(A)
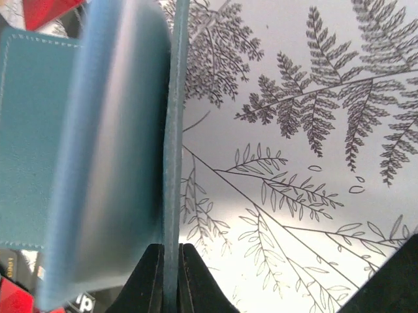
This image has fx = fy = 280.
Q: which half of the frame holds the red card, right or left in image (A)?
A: left
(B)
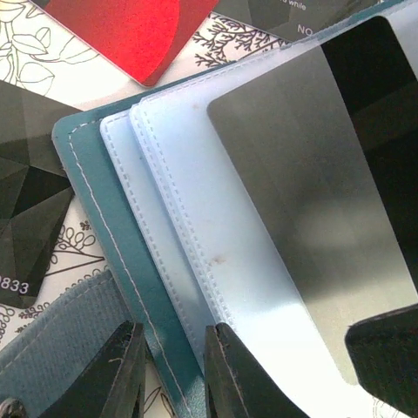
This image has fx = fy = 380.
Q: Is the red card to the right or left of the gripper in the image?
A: left
